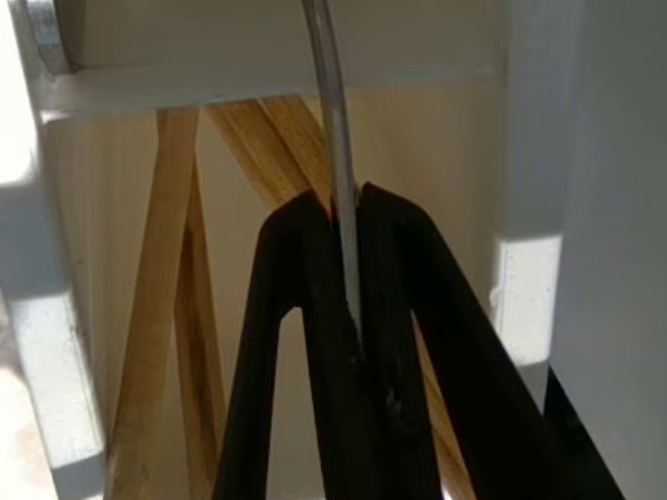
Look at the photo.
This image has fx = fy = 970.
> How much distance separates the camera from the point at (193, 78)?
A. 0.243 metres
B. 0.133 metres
B. 0.133 metres
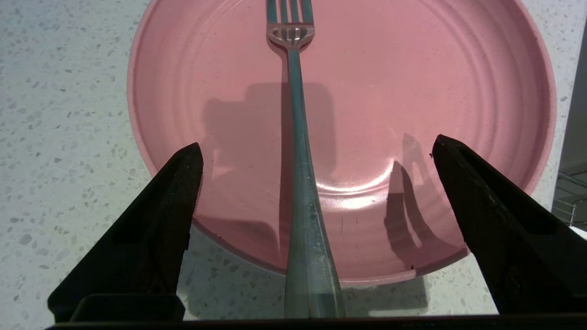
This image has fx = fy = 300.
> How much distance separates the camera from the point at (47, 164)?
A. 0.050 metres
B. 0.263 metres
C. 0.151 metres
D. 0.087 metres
C. 0.151 metres
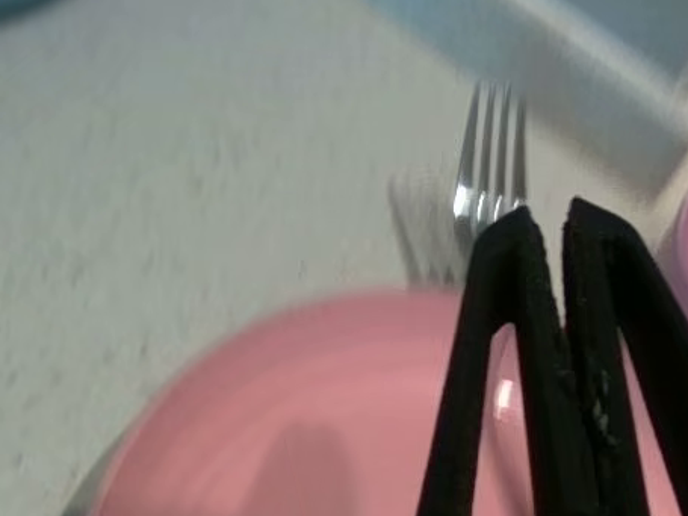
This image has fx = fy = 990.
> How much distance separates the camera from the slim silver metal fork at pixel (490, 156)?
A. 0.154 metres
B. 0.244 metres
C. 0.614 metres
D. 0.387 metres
D. 0.387 metres
